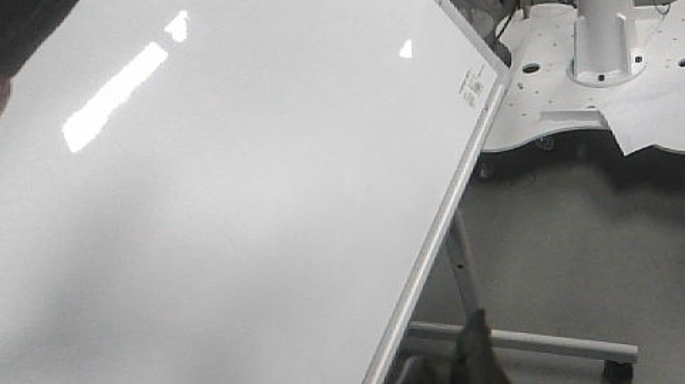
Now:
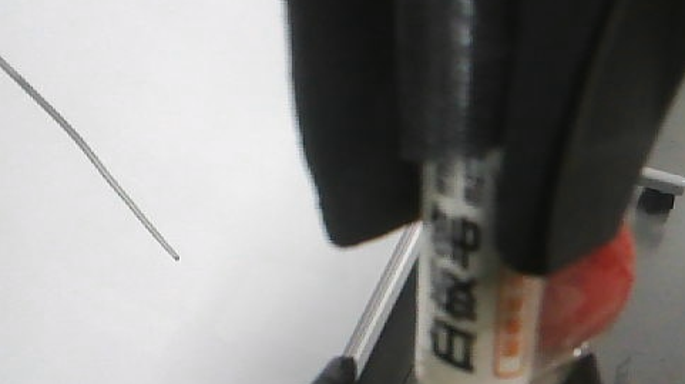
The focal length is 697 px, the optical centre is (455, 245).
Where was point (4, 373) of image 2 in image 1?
out of view
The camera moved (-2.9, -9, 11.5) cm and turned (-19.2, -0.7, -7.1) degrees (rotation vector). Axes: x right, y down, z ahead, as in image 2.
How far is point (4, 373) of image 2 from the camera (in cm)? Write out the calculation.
In image 1: out of view, so can't triangulate
Depth ≈ 30.5 cm
